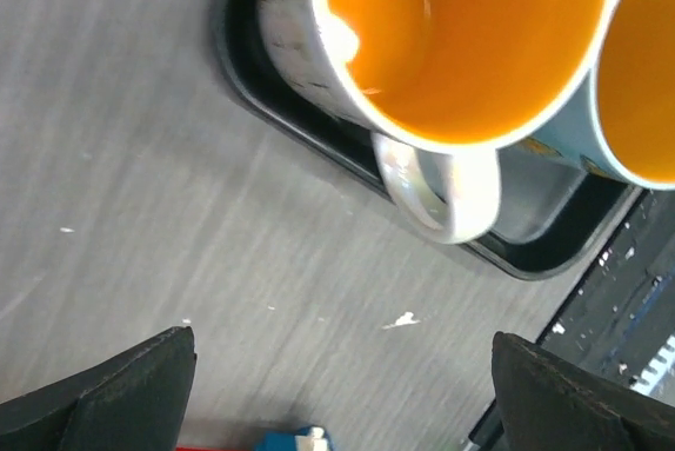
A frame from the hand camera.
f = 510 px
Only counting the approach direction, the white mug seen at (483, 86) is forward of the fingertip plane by 94 millimetres.
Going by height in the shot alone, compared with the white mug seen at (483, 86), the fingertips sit lower.
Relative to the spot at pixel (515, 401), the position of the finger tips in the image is higher.
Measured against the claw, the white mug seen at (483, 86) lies right.
